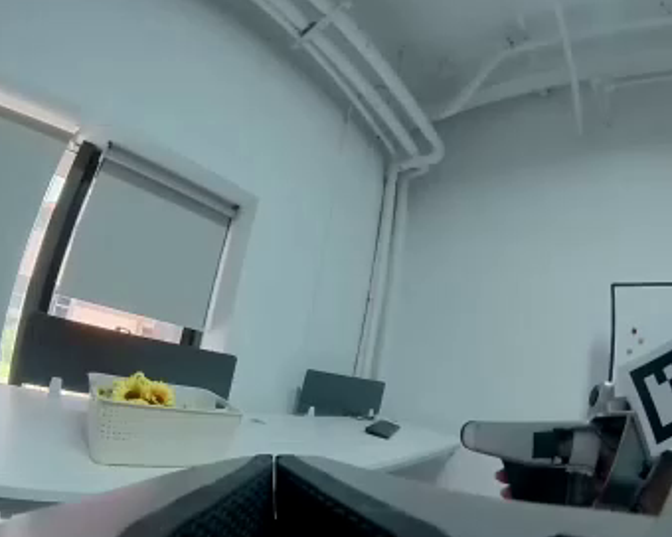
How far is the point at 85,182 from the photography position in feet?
3.175

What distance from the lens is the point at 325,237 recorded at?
1803 mm

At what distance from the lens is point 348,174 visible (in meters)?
2.062

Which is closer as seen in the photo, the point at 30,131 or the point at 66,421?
the point at 66,421

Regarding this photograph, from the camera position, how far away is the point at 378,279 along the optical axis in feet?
7.056

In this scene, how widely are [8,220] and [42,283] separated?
27.7cm

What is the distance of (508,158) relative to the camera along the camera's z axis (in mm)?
2206

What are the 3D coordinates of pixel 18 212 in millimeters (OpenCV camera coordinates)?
(-1099, -252, 702)

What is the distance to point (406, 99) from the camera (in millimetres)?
1920

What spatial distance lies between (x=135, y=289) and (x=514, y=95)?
302.8cm

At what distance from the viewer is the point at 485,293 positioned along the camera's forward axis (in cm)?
197.0

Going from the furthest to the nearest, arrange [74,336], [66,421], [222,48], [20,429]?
[222,48] → [74,336] → [66,421] → [20,429]

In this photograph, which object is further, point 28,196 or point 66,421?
point 28,196

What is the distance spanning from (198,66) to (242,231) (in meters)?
0.847

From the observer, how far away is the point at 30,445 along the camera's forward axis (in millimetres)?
326

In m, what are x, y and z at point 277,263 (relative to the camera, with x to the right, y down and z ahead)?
(-0.290, -0.028, 1.490)

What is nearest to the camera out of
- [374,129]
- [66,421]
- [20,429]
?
[20,429]

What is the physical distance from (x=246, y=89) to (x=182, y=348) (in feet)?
4.368

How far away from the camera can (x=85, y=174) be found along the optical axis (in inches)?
38.32

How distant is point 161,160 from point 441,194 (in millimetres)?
2037

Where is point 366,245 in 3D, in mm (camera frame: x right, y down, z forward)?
(219, -163, 2170)

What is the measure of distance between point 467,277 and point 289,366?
4.482 ft

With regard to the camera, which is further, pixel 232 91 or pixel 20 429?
pixel 232 91
